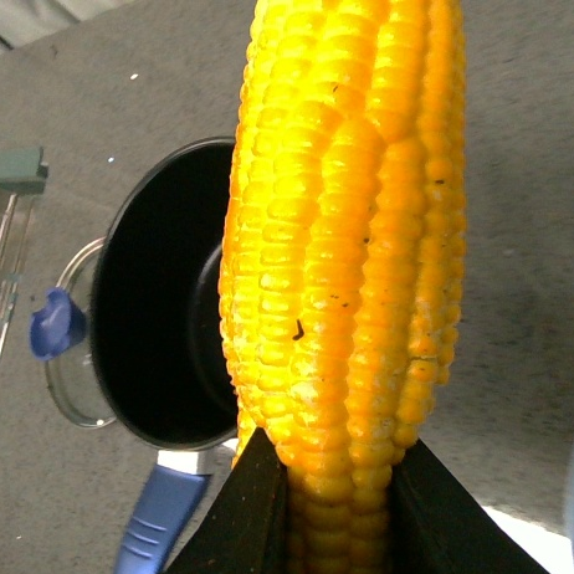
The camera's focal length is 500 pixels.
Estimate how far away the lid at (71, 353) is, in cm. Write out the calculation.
Real size ≈ 15.3 cm
Edge pixels: (65, 267), (76, 423)
Size in pixels = √((76 − 65)² + (423 − 267)²) = 156 px
Depth = focal length × real size ÷ size in pixels = 500 × 15.3 ÷ 156 = 49.0 cm
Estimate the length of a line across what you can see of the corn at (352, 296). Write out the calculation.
Real size ≈ 4.2 cm
Edge pixels: (220, 291), (457, 300)
Size in pixels = √((457 − 220)² + (300 − 291)²) = 237 px
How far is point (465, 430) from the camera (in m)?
0.247
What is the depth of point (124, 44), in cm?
51.1
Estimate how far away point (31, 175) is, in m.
0.570
